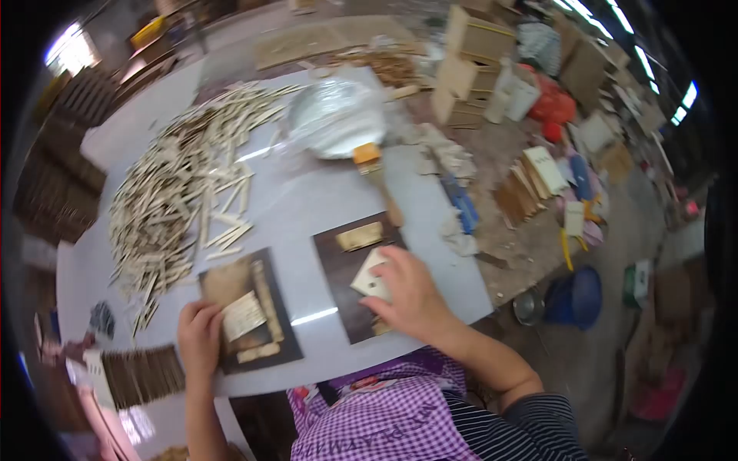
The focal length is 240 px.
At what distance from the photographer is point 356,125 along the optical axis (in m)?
0.402

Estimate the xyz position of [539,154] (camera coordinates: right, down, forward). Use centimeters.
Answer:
(31.6, -14.5, 31.7)

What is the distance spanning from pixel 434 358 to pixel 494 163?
454 mm

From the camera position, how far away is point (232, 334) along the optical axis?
1.061 feet

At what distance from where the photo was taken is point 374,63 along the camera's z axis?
0.558m

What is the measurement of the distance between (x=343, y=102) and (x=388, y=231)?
26.4 centimetres

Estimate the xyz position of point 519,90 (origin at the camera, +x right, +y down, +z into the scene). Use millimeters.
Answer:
(419, -388, 437)

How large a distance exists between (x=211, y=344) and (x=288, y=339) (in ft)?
0.424

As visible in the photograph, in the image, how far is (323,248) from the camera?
386 millimetres

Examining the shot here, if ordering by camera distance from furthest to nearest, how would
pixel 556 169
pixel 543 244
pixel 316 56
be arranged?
pixel 316 56 > pixel 543 244 > pixel 556 169

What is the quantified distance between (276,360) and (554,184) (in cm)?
55.5

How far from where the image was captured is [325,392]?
37.1 cm

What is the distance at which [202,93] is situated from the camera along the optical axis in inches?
20.68

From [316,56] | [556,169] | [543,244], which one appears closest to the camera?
[556,169]

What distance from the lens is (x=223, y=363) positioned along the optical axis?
31.2 cm

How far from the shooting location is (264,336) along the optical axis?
335 mm

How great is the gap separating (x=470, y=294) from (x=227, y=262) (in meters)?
0.432

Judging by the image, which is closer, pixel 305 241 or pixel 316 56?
pixel 305 241

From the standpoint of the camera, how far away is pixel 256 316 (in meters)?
0.341

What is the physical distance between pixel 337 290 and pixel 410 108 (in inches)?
19.63

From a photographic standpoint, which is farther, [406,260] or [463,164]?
[463,164]

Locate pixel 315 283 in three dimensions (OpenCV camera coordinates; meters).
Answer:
(-0.075, 0.076, 0.367)

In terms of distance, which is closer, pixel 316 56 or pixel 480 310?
pixel 480 310
